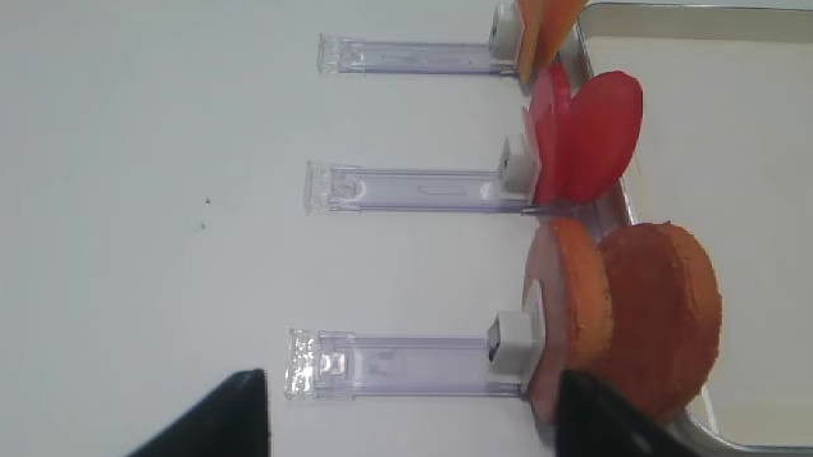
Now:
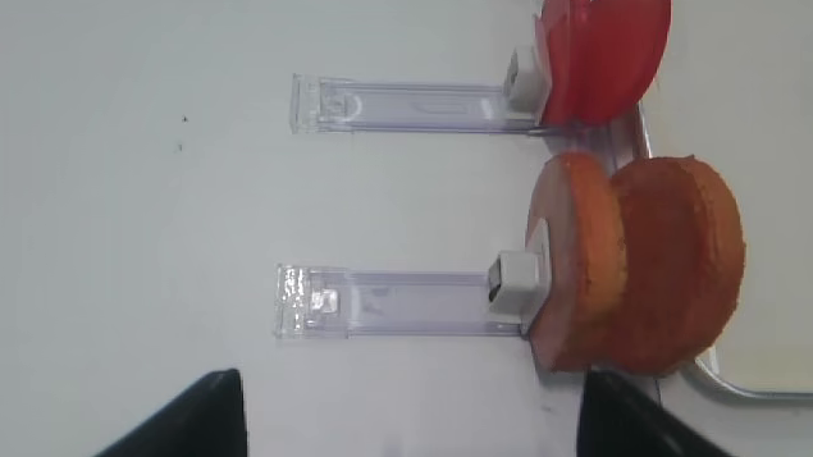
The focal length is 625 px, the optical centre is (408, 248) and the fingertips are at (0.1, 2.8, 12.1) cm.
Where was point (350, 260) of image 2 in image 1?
[357, 326]
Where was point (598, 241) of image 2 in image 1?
[585, 291]
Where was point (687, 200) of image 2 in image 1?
[666, 258]
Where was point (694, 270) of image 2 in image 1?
[675, 320]
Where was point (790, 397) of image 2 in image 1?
[784, 450]
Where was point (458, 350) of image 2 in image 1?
[461, 410]
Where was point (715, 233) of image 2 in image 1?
[691, 285]
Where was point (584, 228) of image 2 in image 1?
[572, 281]
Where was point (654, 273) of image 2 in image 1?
[641, 327]
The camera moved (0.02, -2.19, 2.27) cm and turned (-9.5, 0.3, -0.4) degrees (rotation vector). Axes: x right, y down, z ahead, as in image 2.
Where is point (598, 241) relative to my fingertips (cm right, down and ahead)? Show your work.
Match in image 1: (585, 291)
Lens distortion: small
With the camera's turn undone = (585, 291) rotated by (9.5, -0.3, 0.4) degrees = (582, 188)
Disparity in y = 188 − 241 = -53 px
Pixels from centre = 188 − 248 = -60 px
Depth = (focal length × move down − pixels from centre × move ahead) ÷ disparity = (625 × (-2.19) − (-60) × 2.27) ÷ (-53) = (-1368.75 − (-136.2)) ÷ (-53) = -1232.55 ÷ (-53) = 23.3 cm
Right of the camera = (x − centre x) × depth ÷ focal length = (598 − 408) × 23.3 ÷ 625 = 7.1 cm
Down from the camera = (y − centre y) × depth ÷ focal length = (241 − 248) × 23.3 ÷ 625 = -0.3 cm
Offset = (right, down, depth) − fingertips = (7.1, -0.3, 23.3) − (0.1, 2.8, 12.1) = (7.0, -3.1, 11.2) cm
Would closing now pinch that exact spot? no
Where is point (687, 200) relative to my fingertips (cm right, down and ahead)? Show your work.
Match in image 1: (666, 258)
Lens distortion: small
With the camera's turn undone = (666, 258) rotated by (9.5, -0.3, 0.4) degrees = (665, 156)
Disparity in y = 156 − 200 = -44 px
Pixels from centre = 156 − 248 = -92 px
Depth = (focal length × move down − pixels from centre × move ahead) ÷ disparity = (625 × (-2.19) − (-92) × 2.27) ÷ (-44) = (-1368.75 − (-208.84)) ÷ (-44) = -1159.91 ÷ (-44) = 26.4 cm
Right of the camera = (x − centre x) × depth ÷ focal length = (687 − 408) × 26.4 ÷ 625 = 11.8 cm
Down from the camera = (y − centre y) × depth ÷ focal length = (200 − 248) × 26.4 ÷ 625 = -2.0 cm
Offset = (right, down, depth) − fingertips = (11.8, -2.0, 26.4) − (0.1, 2.8, 12.1) = (11.7, -4.8, 14.3) cm
Would closing now pinch that exact spot? no
